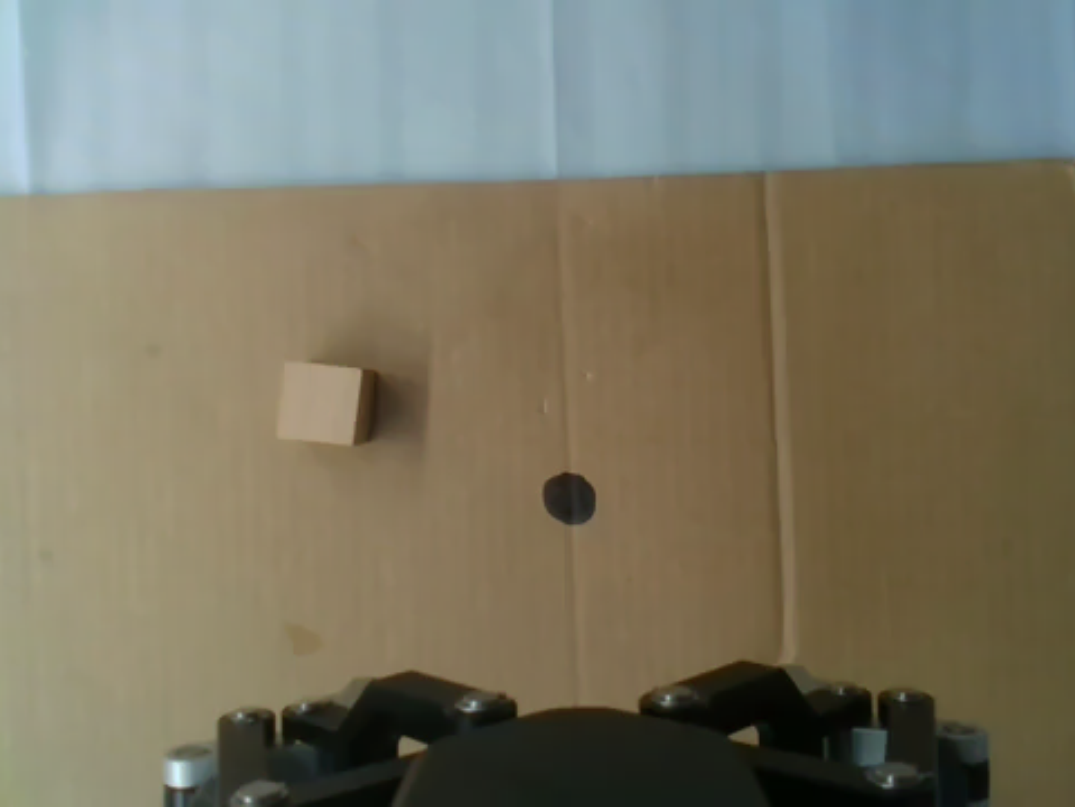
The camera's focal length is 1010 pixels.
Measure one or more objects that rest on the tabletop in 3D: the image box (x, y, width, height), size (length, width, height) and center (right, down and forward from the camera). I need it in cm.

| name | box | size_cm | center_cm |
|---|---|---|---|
| wooden block | [278, 363, 98, 83] | [3.2, 2.9, 3.0] | [-8.1, 0.1, 40.4] |

